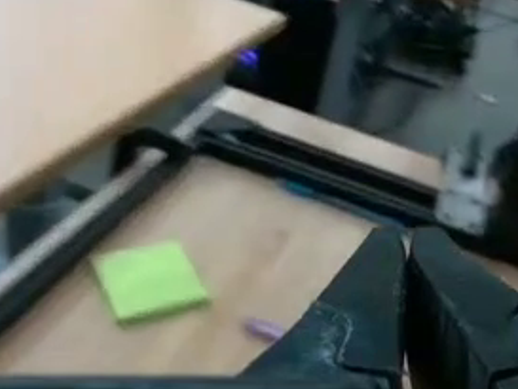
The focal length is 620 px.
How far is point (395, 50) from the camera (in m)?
3.198
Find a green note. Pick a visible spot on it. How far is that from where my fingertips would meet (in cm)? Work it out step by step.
Where the fingertips would meet: at (408, 257), depth ≈ 11.0 cm
Green note: at (150, 283), depth ≈ 51.2 cm
Forward = object depth - fingertip depth = 51.2 - 11.0 = 40.2 cm
Right of the fingertips ≈ -17.7 cm
Down from the fingertips ≈ 9.3 cm
Distance = sqrt(forward^2 + right^2 + down^2) = sqrt(40.2^2 + (-17.7)^2 + 9.3^2) = 44.9 cm
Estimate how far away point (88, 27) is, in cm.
97.6
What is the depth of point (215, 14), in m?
1.174
